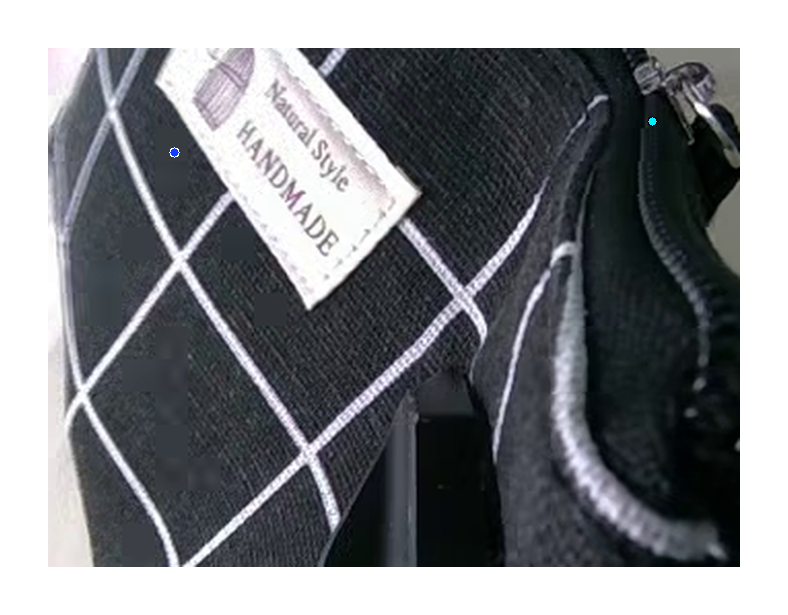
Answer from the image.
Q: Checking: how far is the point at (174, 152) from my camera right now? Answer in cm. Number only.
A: 14.4
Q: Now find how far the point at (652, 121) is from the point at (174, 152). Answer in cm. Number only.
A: 9.1
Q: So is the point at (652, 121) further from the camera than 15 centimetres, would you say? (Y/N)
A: N.
